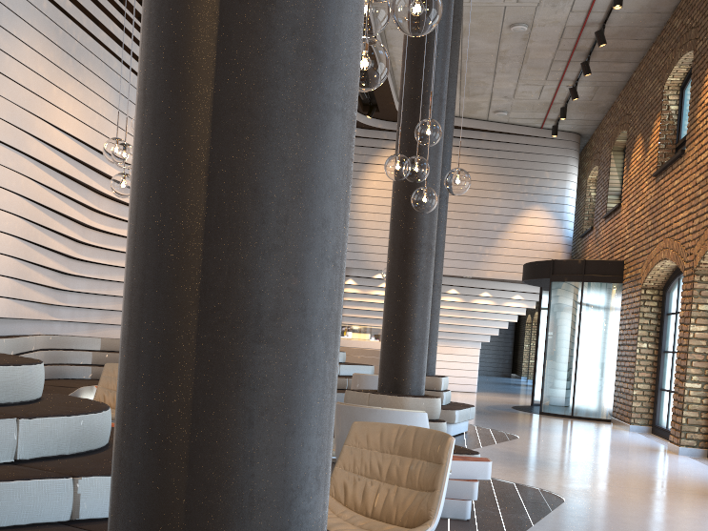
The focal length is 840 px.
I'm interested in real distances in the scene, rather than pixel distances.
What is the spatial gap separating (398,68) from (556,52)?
286cm

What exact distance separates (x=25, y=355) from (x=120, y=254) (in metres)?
2.27

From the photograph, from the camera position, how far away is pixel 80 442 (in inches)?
132

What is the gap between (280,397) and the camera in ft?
4.20

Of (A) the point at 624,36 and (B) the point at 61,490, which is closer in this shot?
(B) the point at 61,490

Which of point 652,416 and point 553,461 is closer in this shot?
point 553,461

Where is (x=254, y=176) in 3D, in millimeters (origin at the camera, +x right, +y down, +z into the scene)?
(-150, -132, 1282)

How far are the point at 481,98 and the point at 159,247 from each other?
16.9 meters

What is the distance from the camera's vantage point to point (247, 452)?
1.25 meters

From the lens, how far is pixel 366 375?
876 cm

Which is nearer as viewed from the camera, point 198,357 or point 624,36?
point 198,357

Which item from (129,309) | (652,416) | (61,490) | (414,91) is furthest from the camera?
(652,416)

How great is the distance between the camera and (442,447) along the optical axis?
332 cm

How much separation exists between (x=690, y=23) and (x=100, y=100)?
781cm

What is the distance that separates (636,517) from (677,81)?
28.5ft

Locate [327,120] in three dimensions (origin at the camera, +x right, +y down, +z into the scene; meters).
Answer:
(-0.04, -0.23, 1.35)

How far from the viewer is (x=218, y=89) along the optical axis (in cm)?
129

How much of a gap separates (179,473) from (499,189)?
61.2 ft

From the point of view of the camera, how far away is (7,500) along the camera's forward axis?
9.09ft

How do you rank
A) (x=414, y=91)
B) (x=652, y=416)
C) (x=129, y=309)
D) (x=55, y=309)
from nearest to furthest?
(x=129, y=309) → (x=414, y=91) → (x=55, y=309) → (x=652, y=416)

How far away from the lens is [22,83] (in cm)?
721

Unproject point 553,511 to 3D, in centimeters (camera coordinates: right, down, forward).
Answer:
(141, 173, 586)

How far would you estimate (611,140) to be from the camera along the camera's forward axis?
1722 centimetres
